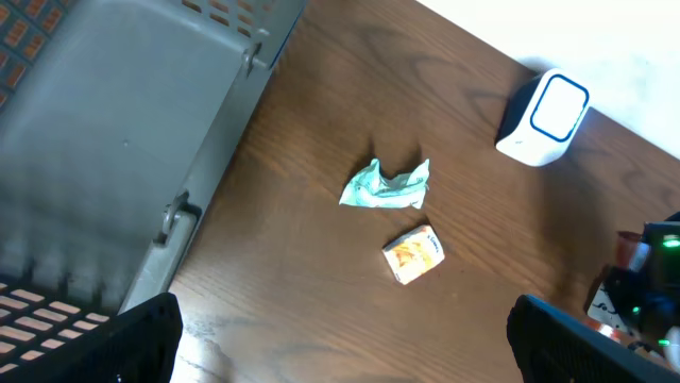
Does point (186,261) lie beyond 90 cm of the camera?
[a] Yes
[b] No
[b] No
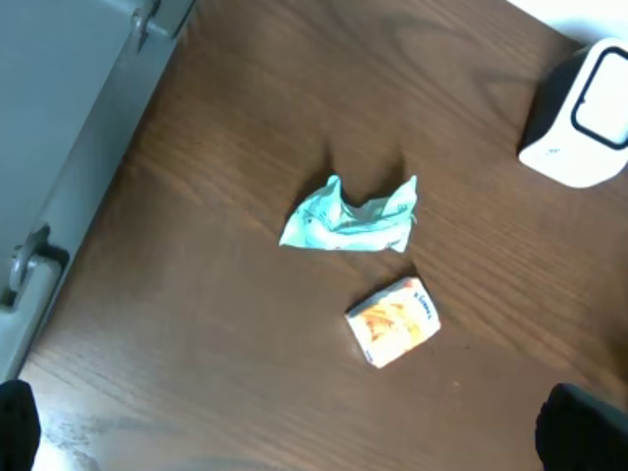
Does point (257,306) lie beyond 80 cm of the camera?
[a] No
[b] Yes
[a] No
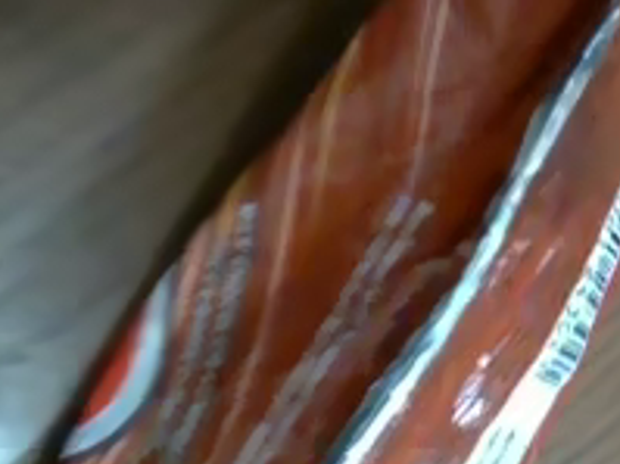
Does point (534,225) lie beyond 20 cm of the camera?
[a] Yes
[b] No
[b] No
